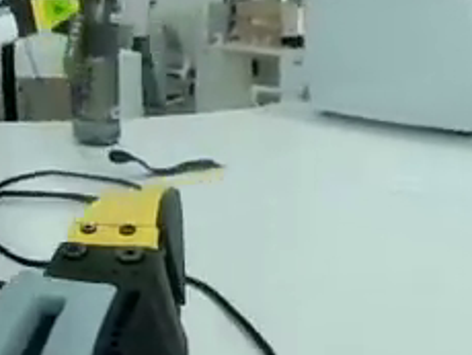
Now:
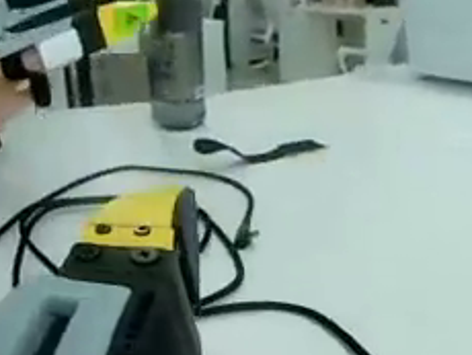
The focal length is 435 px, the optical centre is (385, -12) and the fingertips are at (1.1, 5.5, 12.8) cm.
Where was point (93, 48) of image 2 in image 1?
[27, 32]
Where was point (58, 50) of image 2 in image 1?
out of view
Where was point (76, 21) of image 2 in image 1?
[14, 8]
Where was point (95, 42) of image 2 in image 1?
[29, 26]
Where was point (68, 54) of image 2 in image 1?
[7, 35]
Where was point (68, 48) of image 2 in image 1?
[7, 30]
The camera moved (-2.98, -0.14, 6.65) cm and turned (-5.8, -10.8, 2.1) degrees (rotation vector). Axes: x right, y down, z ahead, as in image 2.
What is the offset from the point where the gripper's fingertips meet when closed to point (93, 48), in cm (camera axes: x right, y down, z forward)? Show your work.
Match in image 1: (27, 32)
Lens distortion: too large to triangulate
Depth ≈ 25.6 cm
Right of the camera ≈ -20.8 cm
Down from the camera ≈ 4.3 cm
Offset = (right, down, depth) - fingertips = (-20.8, 4.3, 25.6) - (1.1, 5.5, 12.8) = (-21.9, -1.2, 12.8) cm
Is that point where the fingertips would close? no
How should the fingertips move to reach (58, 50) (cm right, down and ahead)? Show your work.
Match in image 1: out of view, so can't triangulate
Depth ≈ 23.4 cm
Right of the camera ≈ -22.5 cm
Down from the camera ≈ 4.3 cm
Offset = (right, down, depth) - fingertips = (-22.5, 4.3, 23.4) - (1.1, 5.5, 12.8) = (-23.6, -1.2, 10.6) cm
Is that point where the fingertips would close? no
